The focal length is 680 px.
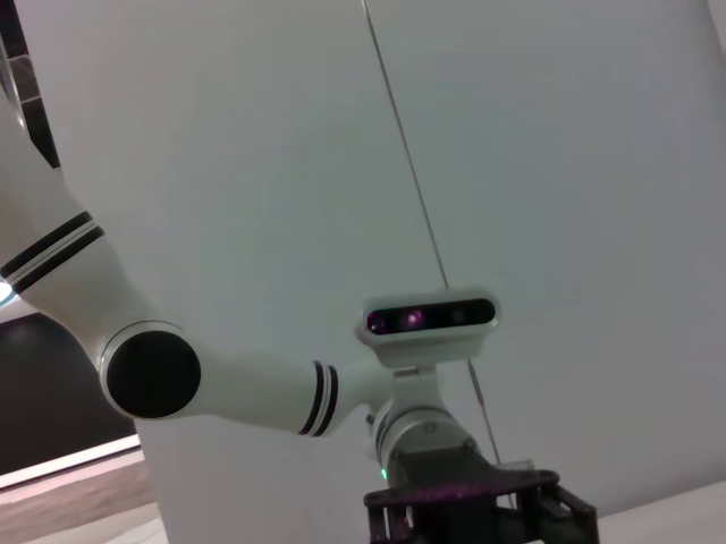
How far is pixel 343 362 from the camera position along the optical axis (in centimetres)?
81.1

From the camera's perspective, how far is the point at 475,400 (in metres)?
0.819

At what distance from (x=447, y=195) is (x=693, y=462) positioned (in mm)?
436

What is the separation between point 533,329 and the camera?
0.818 m

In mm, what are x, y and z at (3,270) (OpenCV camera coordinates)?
(-226, -2, 428)

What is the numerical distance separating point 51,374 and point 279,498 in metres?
2.201

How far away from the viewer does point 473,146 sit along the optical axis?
0.810m

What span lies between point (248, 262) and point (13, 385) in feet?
7.532

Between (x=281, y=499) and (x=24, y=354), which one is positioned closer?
(x=281, y=499)

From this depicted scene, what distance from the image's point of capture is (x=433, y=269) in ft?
2.660

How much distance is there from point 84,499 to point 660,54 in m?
2.390

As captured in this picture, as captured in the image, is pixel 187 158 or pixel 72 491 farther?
pixel 72 491

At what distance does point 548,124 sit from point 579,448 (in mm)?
388

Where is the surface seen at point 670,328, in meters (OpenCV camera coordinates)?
(0.354, 0.064, 0.818)

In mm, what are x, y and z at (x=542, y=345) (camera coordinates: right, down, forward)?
(205, 85, 819)

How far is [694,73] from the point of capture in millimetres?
802

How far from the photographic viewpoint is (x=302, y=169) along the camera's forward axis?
2.640 ft

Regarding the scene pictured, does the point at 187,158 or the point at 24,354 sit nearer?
the point at 187,158

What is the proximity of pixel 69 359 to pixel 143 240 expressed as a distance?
211.7cm

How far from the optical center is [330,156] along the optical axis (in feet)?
2.640

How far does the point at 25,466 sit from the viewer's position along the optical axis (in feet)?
8.823
